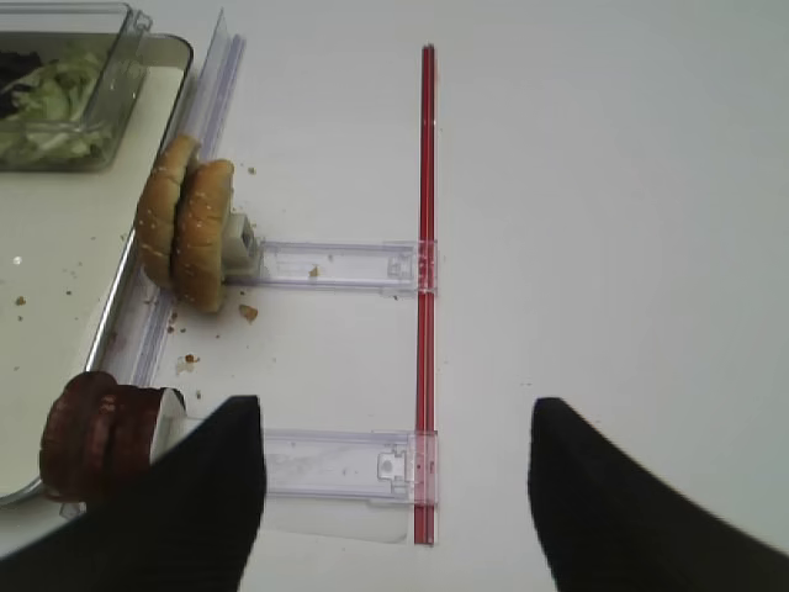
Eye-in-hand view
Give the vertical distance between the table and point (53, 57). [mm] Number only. 15
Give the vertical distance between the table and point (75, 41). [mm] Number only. 27
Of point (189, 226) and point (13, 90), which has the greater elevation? point (189, 226)
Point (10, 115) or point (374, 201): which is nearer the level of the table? point (374, 201)
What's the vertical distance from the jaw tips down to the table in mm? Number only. 210
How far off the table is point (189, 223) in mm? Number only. 75
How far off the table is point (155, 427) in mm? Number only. 57
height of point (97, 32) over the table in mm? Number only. 34
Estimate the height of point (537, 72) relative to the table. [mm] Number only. 0
